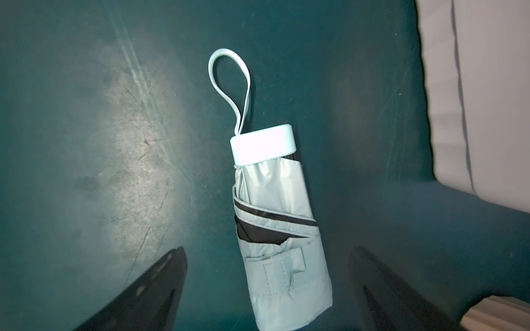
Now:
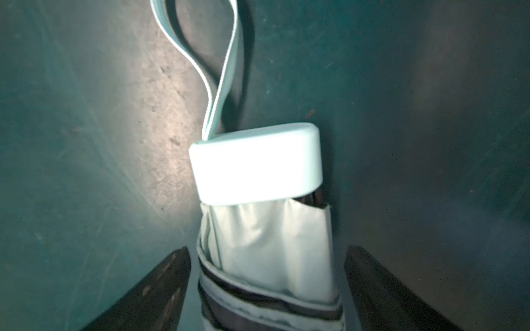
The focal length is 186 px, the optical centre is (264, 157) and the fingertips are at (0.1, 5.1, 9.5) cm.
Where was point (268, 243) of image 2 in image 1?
[274, 183]
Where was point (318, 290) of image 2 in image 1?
[303, 209]
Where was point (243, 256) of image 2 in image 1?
[263, 192]
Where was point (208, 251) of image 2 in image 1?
[242, 196]
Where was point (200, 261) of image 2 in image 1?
[236, 202]
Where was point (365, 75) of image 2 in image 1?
[308, 103]
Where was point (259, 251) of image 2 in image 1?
[270, 188]
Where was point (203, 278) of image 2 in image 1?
[241, 210]
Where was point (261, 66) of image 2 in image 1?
[259, 101]
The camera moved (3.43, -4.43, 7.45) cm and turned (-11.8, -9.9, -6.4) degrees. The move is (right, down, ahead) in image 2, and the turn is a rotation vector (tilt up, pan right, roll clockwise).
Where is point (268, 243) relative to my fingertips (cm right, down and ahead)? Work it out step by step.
Same point in image 1: (274, 183)
Lens distortion: small
Corrected for the turn = (274, 183) rotated by (11.8, 9.9, 6.4) degrees = (306, 147)
Parallax in y = 147 - 243 = -96 px
Pixels from centre = 147 - 157 = -10 px
Depth = (focal length * move down - pixels from centre * move ahead) / parallax = (186 * (-4.43) - (-10) * 7.45) / (-96) = (-823.98 - (-74.5)) / (-96) = -749.48 / (-96) = 7.8 cm
Right of the camera ≈ 0.1 cm
Down from the camera ≈ 3.4 cm
Offset = (right, down, depth) - fingertips = (0.1, 3.4, 7.8) - (0.1, 5.1, 9.5) = (0.0, -1.7, -1.7) cm
Between the fingers? no
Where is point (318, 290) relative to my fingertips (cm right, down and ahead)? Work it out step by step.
Same point in image 1: (303, 209)
Lens distortion: small
Corrected for the turn = (303, 209) rotated by (11.8, 9.9, 6.4) degrees = (332, 177)
Parallax in y = 177 - 290 = -113 px
Pixels from centre = 177 - 157 = 20 px
Depth = (focal length * move down - pixels from centre * move ahead) / parallax = (186 * (-4.43) - 20 * 7.45) / (-113) = (-823.98 - 149) / (-113) = -972.98 / (-113) = 8.6 cm
Right of the camera ≈ 2.5 cm
Down from the camera ≈ 5.7 cm
Offset = (right, down, depth) - fingertips = (2.5, 5.7, 8.6) - (0.1, 5.1, 9.5) = (2.4, 0.6, -0.9) cm
Between the fingers? maybe
